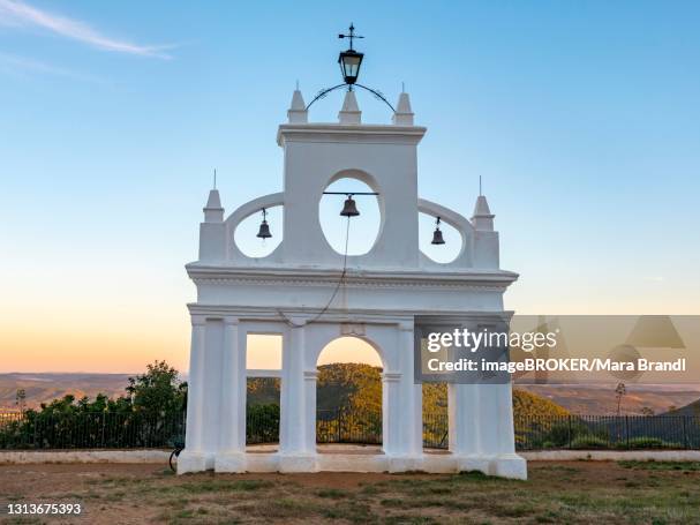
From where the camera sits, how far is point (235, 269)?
57.3 ft

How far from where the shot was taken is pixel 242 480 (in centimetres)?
1573

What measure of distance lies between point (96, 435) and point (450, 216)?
11.2 metres

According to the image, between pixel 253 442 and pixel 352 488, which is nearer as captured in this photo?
pixel 352 488

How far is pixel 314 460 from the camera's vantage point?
1720 centimetres

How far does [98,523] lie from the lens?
1155 centimetres

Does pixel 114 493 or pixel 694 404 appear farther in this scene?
pixel 694 404

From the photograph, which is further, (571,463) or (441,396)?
(441,396)

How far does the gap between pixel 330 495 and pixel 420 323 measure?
506 cm

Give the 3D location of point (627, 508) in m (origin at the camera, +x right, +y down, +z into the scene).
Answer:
(4.41, 3.90, 13.06)

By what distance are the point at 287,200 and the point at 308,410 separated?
181 inches

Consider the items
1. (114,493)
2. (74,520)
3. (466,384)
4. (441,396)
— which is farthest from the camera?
(441,396)

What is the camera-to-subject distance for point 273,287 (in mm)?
17704

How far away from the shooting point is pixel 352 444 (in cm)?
2275

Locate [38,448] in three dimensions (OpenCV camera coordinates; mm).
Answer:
(-8177, 4876, 21599)

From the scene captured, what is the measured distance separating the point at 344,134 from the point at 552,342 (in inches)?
261

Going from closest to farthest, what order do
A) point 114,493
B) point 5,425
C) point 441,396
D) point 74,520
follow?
point 74,520 < point 114,493 < point 5,425 < point 441,396

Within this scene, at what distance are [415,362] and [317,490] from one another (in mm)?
4247

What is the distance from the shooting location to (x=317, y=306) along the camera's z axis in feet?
57.9

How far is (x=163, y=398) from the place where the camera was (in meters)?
24.0

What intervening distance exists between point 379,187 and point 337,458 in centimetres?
598

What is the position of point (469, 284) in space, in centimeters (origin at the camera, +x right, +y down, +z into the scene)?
(264, 48, 1812)

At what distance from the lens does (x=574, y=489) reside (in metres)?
15.7
